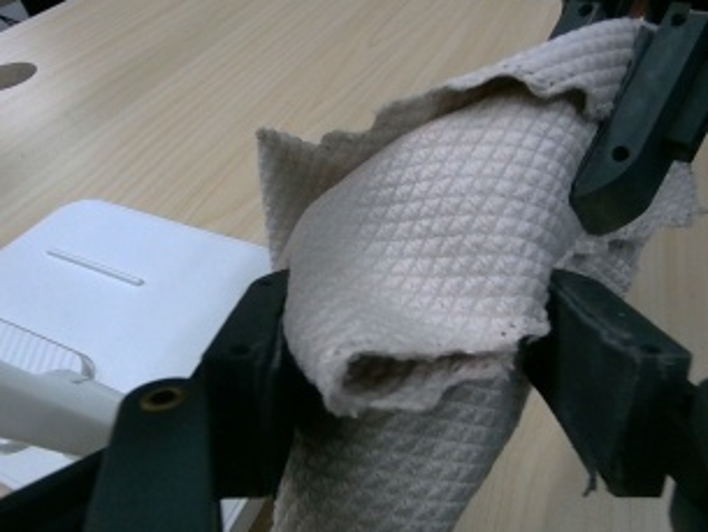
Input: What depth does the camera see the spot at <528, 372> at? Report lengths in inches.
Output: Roughly 3.5 in from the viewpoint.
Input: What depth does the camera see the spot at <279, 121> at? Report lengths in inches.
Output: Roughly 12.8 in from the viewpoint.
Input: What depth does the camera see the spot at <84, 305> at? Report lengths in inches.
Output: Roughly 8.3 in from the viewpoint.
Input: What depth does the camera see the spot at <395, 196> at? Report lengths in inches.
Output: Roughly 3.3 in from the viewpoint.
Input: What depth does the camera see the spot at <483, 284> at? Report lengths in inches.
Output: Roughly 3.0 in from the viewpoint.
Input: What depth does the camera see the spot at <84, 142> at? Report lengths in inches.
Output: Roughly 12.9 in from the viewpoint.
